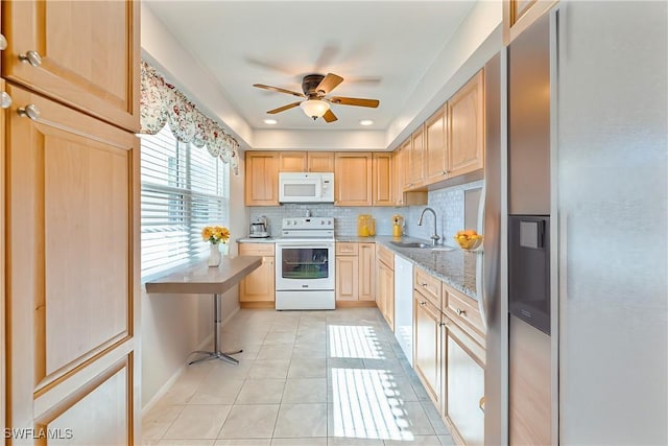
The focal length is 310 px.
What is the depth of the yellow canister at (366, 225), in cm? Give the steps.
Opposite edges: (366, 214), (366, 237)
True span ≈ 34.3 cm
Span in pixels = 237 - 214 = 23 px
Depth = focal length · true span / span in pixels = 310 · 34.3 / 23 = 462.3 cm
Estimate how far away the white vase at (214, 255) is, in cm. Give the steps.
Opposite edges: (214, 243), (214, 267)
True span ≈ 20.4 cm
Span in pixels = 267 - 243 = 24 px
Depth = focal length · true span / span in pixels = 310 · 20.4 / 24 = 263.5 cm
